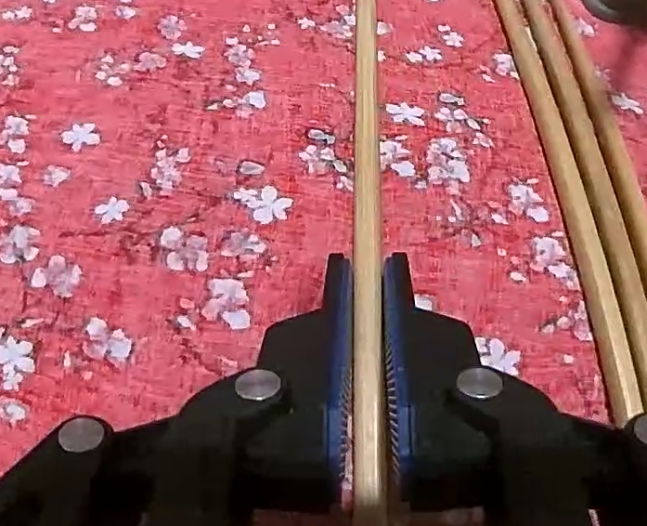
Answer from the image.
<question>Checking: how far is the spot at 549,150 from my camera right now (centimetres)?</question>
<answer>15 cm</answer>
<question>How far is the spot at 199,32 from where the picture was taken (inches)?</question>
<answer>7 in</answer>
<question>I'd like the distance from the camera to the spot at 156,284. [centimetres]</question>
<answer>13 cm</answer>
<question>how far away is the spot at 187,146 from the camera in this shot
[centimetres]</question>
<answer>15 cm</answer>
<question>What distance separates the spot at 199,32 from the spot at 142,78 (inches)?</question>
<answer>1 in</answer>
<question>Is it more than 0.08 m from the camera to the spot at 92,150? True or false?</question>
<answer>true</answer>
